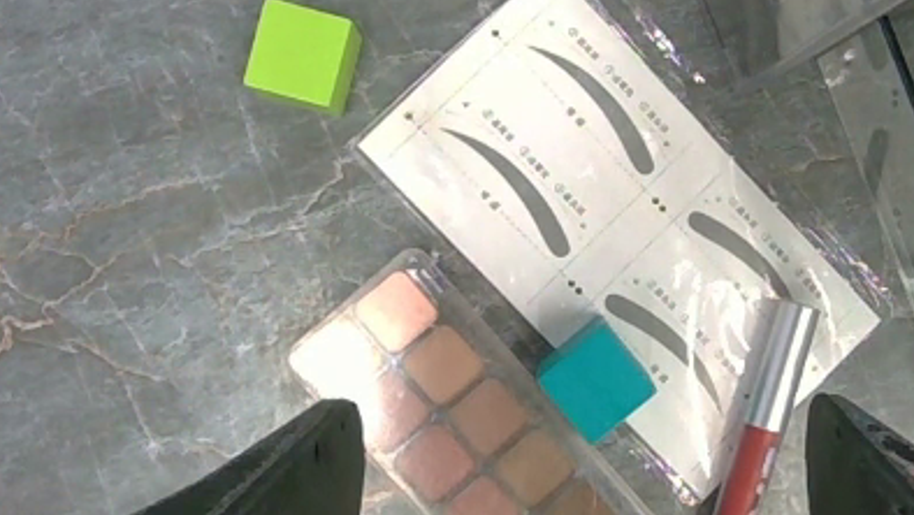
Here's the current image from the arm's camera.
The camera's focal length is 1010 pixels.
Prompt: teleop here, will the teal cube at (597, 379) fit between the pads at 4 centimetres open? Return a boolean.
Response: true

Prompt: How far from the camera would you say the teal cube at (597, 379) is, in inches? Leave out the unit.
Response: 11.1

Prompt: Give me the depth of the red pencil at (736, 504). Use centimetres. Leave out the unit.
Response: 30.3

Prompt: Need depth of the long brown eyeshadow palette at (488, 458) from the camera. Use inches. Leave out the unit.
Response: 11.9

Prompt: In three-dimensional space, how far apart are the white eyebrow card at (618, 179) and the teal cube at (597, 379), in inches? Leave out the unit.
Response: 2.5

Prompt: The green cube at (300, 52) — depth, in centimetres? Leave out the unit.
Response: 27.2

